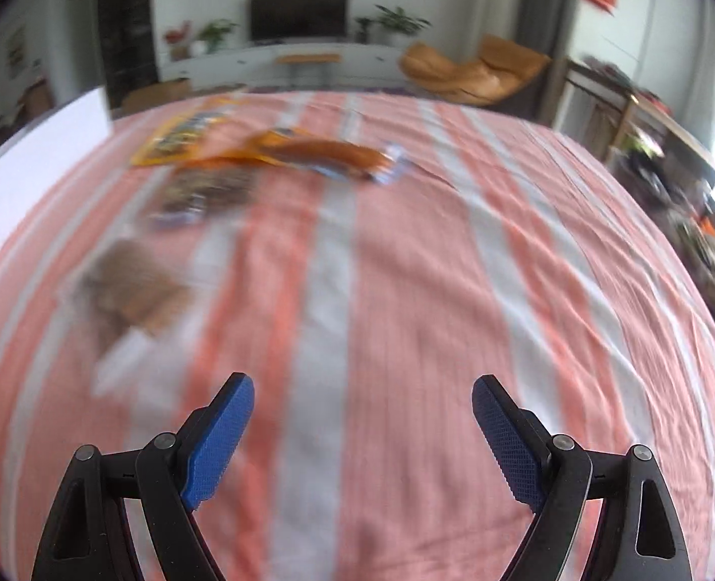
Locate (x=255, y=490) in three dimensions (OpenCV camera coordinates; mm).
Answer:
(-39, 77, 97)

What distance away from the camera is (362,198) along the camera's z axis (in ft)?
0.71

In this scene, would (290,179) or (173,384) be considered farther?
(290,179)

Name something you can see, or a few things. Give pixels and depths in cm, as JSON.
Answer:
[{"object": "striped worktop", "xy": [414, 260], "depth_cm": 17.9}]

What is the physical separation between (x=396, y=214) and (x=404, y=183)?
43 mm

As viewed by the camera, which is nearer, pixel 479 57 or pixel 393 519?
pixel 393 519

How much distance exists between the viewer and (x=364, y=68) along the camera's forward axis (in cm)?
201.3

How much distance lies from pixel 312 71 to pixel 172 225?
2.52 meters

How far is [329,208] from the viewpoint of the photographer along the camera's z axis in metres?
0.21

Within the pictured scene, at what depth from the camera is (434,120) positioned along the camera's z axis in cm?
35.2

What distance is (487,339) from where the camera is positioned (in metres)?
0.15

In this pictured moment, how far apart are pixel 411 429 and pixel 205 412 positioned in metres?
0.08

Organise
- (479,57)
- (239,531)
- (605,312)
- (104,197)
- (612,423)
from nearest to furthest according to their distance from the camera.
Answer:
(239,531)
(612,423)
(605,312)
(104,197)
(479,57)

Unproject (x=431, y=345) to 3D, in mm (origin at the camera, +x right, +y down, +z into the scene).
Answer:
(35, 26, 144)

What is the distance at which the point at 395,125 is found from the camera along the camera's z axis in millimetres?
322

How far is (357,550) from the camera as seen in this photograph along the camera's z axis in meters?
0.08

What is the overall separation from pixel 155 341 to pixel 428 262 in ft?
0.52

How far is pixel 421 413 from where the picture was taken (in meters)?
0.12
